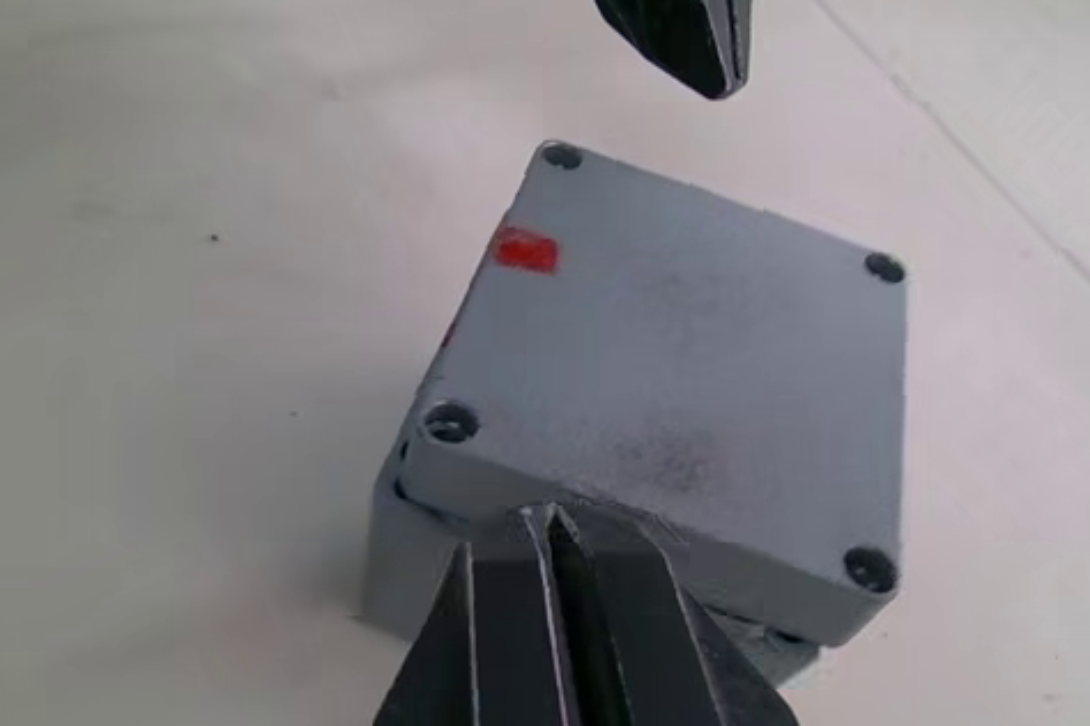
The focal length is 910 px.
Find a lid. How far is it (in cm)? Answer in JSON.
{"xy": [700, 403], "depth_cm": 13.0}
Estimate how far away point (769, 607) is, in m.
0.122
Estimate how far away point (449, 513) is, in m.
0.131
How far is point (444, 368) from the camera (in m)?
0.126
